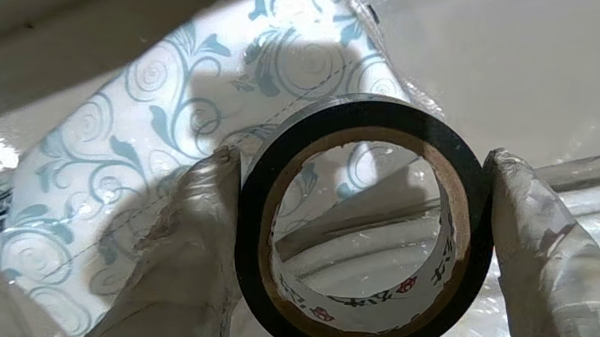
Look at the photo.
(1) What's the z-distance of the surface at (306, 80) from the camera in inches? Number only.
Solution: 7
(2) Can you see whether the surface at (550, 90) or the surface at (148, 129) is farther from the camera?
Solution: surface at (550, 90)
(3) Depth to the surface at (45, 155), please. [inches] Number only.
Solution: 7
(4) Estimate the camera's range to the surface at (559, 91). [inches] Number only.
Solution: 8
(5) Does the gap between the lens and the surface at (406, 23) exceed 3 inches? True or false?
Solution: true
